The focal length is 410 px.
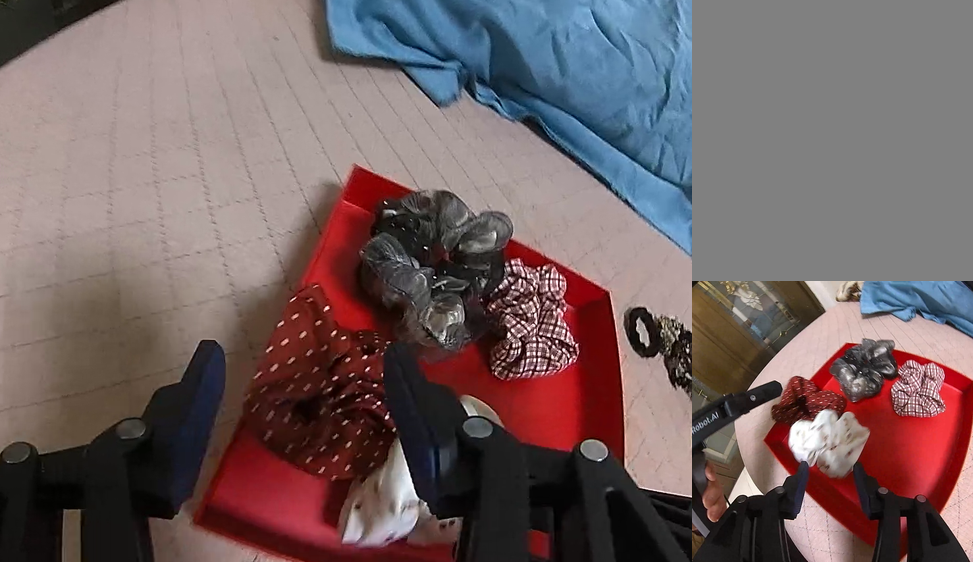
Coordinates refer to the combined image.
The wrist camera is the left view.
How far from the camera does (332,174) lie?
30.9 centimetres

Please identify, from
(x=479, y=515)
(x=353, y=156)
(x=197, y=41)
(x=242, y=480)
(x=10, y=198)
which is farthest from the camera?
(x=197, y=41)

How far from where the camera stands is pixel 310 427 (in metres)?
0.15

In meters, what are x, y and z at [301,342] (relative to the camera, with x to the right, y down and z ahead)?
(-0.018, 0.026, 0.166)

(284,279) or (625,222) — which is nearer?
(284,279)

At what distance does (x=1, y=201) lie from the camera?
0.676ft

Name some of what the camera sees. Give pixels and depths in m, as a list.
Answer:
- cloth (574, 35): 0.402 m
- bed (46, 199): 0.219 m

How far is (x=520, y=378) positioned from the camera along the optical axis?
24.4cm

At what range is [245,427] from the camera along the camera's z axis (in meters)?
0.18

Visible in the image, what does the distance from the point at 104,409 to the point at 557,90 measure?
0.58 m

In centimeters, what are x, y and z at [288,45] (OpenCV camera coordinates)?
(-6.2, -27.5, 41.3)

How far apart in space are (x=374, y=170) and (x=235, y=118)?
0.13 meters

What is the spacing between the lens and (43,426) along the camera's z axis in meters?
0.15

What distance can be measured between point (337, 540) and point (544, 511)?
128 millimetres

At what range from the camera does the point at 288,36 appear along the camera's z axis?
0.42 meters

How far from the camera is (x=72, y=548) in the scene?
0.416ft

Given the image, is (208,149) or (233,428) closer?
(233,428)

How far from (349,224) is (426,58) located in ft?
1.01
